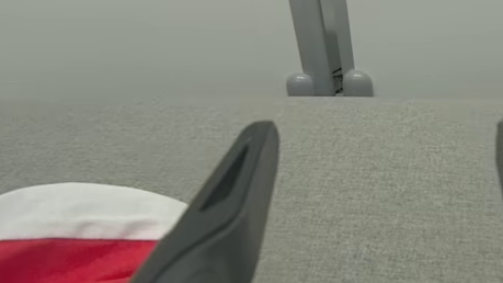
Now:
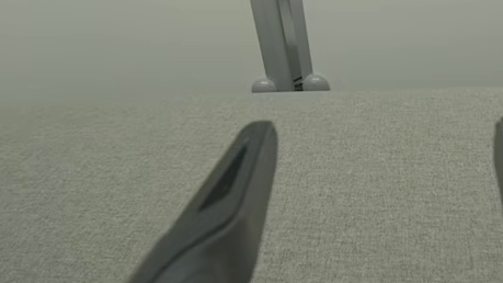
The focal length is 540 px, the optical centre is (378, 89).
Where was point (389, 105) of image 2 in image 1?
[446, 123]
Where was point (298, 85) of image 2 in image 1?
[338, 78]
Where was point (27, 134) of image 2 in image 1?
[15, 141]
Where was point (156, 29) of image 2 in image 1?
[183, 14]
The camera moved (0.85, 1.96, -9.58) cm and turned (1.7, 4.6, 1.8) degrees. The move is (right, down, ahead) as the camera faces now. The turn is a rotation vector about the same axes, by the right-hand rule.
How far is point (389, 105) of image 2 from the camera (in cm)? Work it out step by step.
Match in image 1: (446, 123)
Lens distortion: small
Without the rotation = (446, 123) rotated by (-1.7, -4.6, -1.8) degrees = (404, 137)
Shift in y = 137 − 105 = 32 px
Pixels from centre = 137 − 89 = 48 px
Depth = (focal length × move down − pixels from centre × move ahead) / shift = (540 × 1.96 − 48 × (-9.58)) / 32 = (1058.4 − (-459.84)) / 32 = 1518.24 / 32 = 47.4 cm
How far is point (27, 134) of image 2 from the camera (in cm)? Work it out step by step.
Match in image 1: (15, 141)
Lens distortion: small
Without the rotation = (15, 141) rotated by (-1.7, -4.6, -1.8) degrees = (-51, 174)
Shift in x = -51 − 27 = -78 px
Pixels from centre = -51 − 378 = -429 px
Depth = (focal length × move right − pixels from centre × move ahead) / shift = (540 × 0.85 − (-429) × (-9.58)) / (-78) = (459 − 4109.82) / (-78) = -3650.82 / (-78) = 46.8 cm
